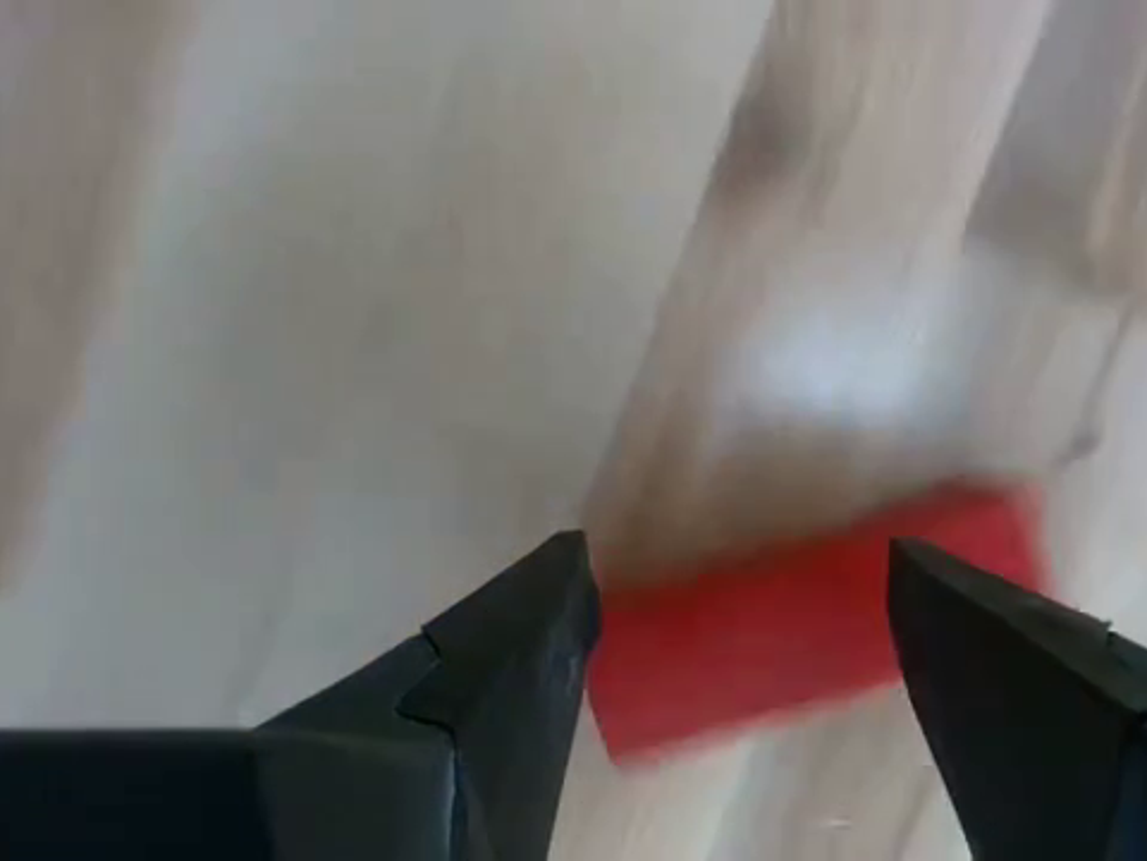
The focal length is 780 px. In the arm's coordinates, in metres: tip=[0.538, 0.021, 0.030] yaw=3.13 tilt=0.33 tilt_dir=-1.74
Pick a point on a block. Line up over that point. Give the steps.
Block: pixel (816, 615)
Where the gripper would land: (723, 541)
Offset right in the image: about 0.014 m
Offset up in the image: about -0.012 m
Image right, in the arm's axes = (cos(yaw), sin(yaw)) = (cos(3.13), sin(3.13)) = (-1.000, 0.012)
Image up, in the arm's axes = (-sin(yaw), cos(yaw)) = (-0.012, -1.000)
Move = offset right * image right + offset up * image up = 0.014 * (-1.000, 0.012) + (-0.012) * (-0.012, -1.000) = (-0.014, 0.012) m
Target = tip + move = (0.538, 0.021) + (-0.014, 0.012) = (0.524, 0.033) m
Length of the move = sqrt((-0.014)^2 + 0.012^2) = 0.018 m
Lined up before the move (within 0.02 m)? 0.018 < 0.02, so yes
